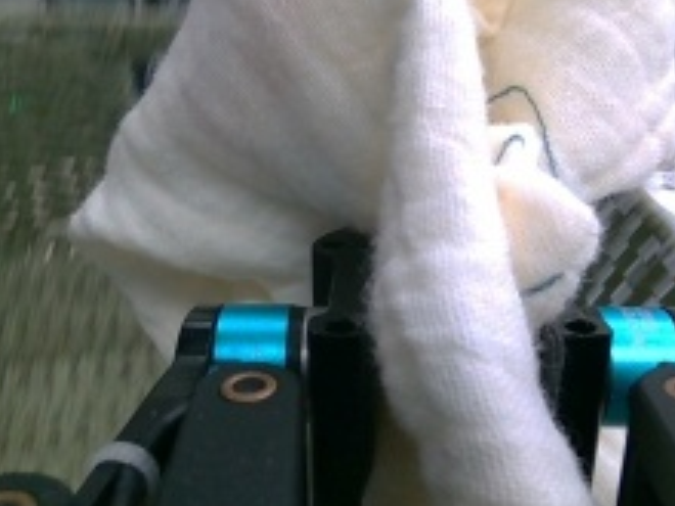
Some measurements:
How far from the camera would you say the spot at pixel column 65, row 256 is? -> 32.9 cm
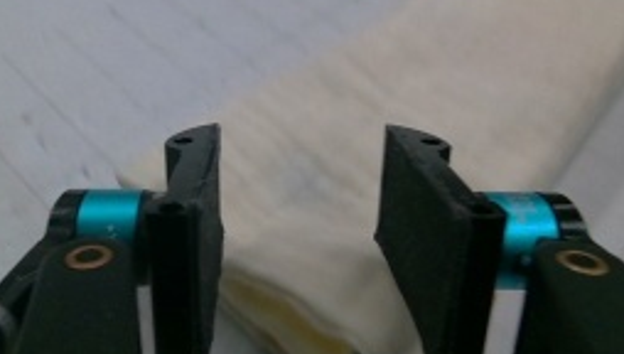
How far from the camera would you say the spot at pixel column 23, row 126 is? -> 14.0 cm
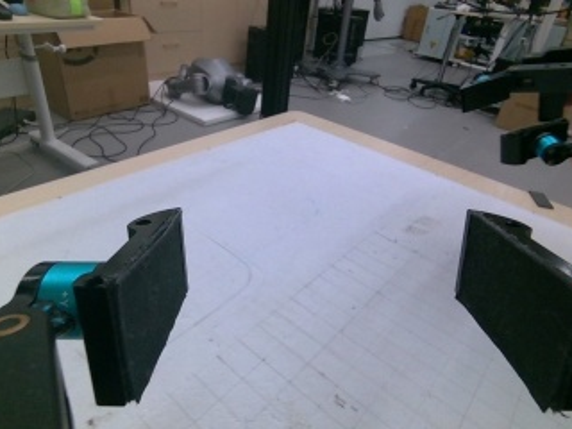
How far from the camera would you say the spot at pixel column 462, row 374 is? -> 27.2 cm
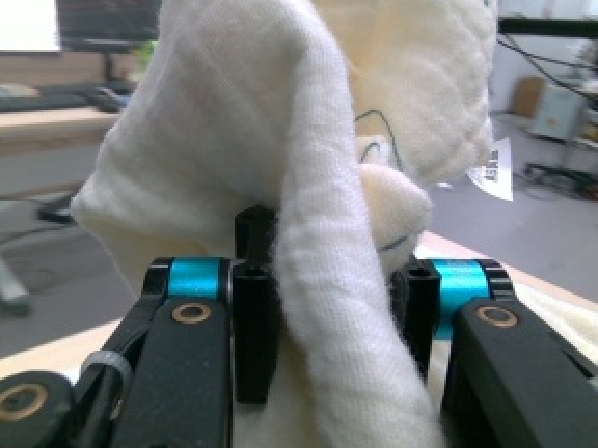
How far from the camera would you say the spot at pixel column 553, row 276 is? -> 207.1 cm
